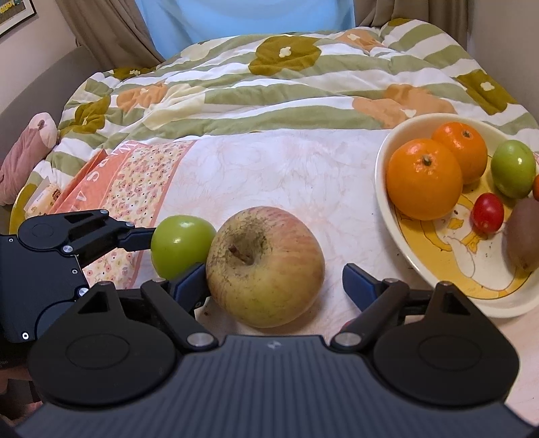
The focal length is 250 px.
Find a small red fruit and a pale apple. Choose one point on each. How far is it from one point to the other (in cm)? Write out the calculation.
Small red fruit: pixel (487, 212), depth ≈ 14.3 cm
Pale apple: pixel (264, 265), depth ≈ 12.6 cm
Offset in the image plane ≈ 17.4 cm
Depth offset = 14.3 - 12.6 = 1.7 cm
Total distance = sqrt(offset in the image plane^2 + depth offset^2) = sqrt(17.4^2 + 1.7^2) = 17.5 cm
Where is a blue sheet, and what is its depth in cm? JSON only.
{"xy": [177, 25], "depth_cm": 110.3}
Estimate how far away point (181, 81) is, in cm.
82.8
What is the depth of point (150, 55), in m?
1.133
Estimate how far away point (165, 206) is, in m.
0.248
